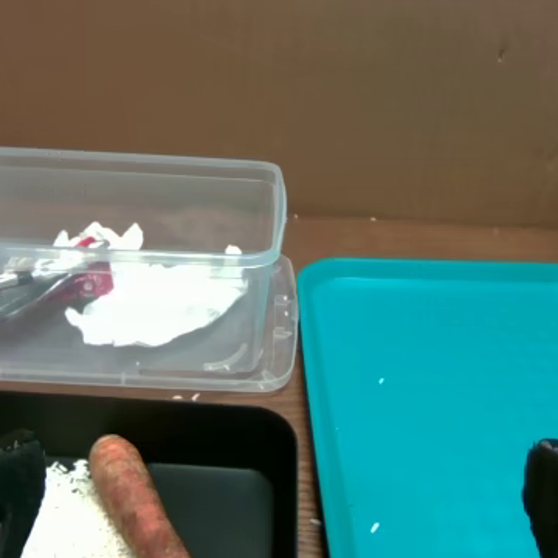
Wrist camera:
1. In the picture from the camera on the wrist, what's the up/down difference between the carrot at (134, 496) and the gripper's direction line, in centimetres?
Down: 12.9 cm
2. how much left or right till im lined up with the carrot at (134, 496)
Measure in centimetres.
Left: 7.4 cm
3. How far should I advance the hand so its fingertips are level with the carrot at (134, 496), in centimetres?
10.1 cm
